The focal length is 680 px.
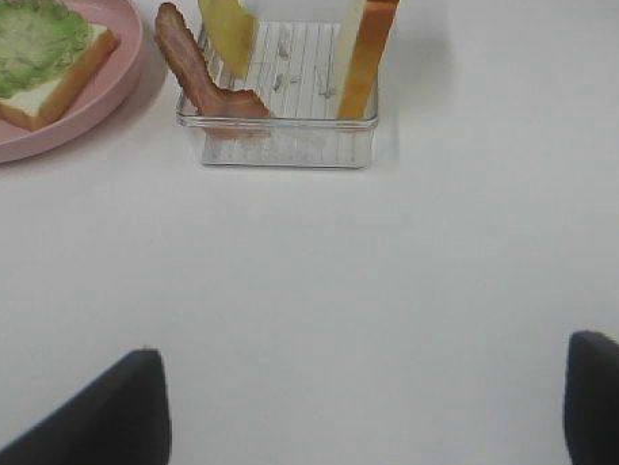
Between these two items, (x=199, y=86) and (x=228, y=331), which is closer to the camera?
(x=228, y=331)

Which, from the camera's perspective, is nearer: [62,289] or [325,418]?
[325,418]

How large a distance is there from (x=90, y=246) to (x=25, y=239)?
0.04 metres

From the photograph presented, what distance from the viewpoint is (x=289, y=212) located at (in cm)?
45.2

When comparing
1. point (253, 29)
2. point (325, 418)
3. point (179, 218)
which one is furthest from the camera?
point (253, 29)

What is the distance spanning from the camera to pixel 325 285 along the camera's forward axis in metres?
0.41

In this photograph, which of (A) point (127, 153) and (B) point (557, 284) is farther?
(A) point (127, 153)

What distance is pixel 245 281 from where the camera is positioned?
418mm

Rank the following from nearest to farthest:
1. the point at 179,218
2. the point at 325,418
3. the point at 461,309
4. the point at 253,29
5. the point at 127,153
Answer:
the point at 325,418 < the point at 461,309 < the point at 179,218 < the point at 127,153 < the point at 253,29

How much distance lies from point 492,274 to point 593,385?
0.31 m

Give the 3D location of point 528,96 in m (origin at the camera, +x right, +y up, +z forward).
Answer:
(0.169, 0.104, 0.510)

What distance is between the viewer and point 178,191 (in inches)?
18.40

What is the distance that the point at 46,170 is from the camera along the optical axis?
1.592 ft

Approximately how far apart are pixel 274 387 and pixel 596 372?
0.936 ft

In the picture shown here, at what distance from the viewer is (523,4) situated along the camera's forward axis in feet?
1.91

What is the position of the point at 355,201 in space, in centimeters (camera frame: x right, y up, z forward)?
(3.1, 2.1, 45.4)

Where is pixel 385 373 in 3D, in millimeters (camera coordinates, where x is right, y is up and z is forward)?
(42, -78, 375)

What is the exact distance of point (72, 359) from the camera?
1.289 feet

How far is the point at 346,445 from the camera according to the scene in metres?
0.35

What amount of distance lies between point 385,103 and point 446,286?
17.1cm

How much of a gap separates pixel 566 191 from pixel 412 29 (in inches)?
8.14

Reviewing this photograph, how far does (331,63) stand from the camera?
545mm

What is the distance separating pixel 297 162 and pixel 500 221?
14.4 centimetres
